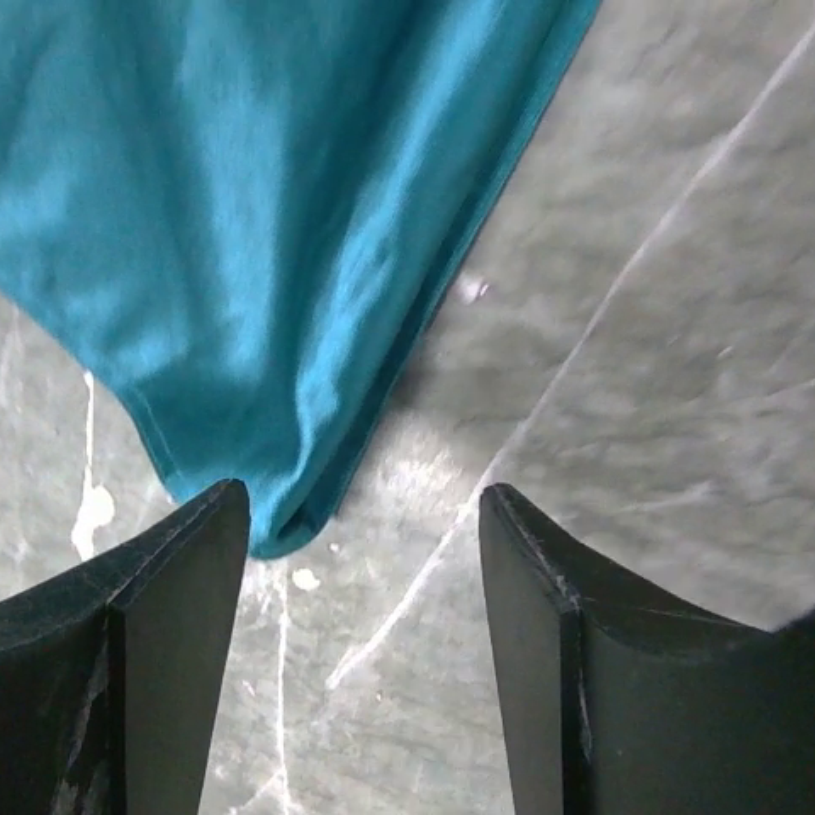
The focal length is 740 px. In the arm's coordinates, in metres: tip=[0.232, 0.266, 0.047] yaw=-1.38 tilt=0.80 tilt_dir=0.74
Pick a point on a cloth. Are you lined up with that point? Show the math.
Cloth: at (211, 170)
Where the gripper would land if lowered vertically: (438, 454)
Offset right in the image ~ -0.061 m
Offset up in the image ~ 0.069 m
Image right, in the arm's axes = (cos(yaw), sin(yaw)) = (cos(-1.38), sin(-1.38)) = (0.190, -0.982)
Image up, in the arm's axes = (-sin(yaw), cos(yaw)) = (0.982, 0.190)
Move = offset right * image right + offset up * image up = -0.061 * (0.190, -0.982) + 0.069 * (0.982, 0.190) = (0.056, 0.073) m
Target = tip + move = (0.232, 0.266) + (0.056, 0.073) = (0.288, 0.339) m
Distance to move = sqrt(0.056**2 + 0.073**2) = 0.092 m
Lined up (within 0.02 m)? 0.092 >= 0.02, so no
